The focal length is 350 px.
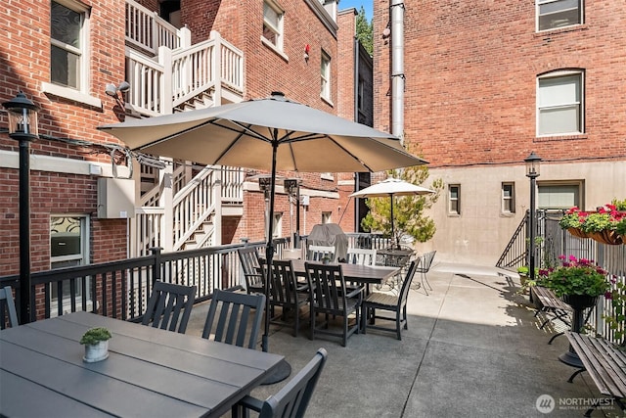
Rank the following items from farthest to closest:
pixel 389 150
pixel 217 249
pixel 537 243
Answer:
pixel 537 243 > pixel 217 249 > pixel 389 150

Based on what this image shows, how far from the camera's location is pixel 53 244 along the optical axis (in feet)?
16.5

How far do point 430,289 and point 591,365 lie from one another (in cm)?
488

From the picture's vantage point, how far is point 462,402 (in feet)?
10.0

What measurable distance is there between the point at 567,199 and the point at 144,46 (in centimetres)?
1169

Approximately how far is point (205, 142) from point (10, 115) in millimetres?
1750

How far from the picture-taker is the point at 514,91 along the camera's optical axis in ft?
34.0

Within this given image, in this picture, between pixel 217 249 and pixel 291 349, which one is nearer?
pixel 291 349

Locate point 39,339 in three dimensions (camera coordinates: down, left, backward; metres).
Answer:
(0.86, 1.81, -2.33)

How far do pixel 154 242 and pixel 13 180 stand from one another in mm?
2361

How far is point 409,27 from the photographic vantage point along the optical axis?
11.8 meters

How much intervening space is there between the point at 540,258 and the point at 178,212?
26.4 feet

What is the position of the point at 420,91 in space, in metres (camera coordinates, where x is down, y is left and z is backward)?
(-3.89, -3.55, -11.67)

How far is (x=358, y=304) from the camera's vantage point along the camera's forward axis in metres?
4.59

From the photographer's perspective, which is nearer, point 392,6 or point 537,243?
point 537,243

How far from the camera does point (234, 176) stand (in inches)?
330

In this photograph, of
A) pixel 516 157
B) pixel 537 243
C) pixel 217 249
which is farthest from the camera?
pixel 516 157

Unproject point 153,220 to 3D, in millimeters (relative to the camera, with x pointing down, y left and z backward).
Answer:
(215, 2929, -6449)

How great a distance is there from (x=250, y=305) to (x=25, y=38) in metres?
4.80

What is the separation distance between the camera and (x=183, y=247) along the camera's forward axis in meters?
7.12

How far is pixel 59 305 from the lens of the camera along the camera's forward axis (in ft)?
12.2

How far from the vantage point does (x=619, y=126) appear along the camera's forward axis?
9328 millimetres

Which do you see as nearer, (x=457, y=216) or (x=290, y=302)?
(x=290, y=302)
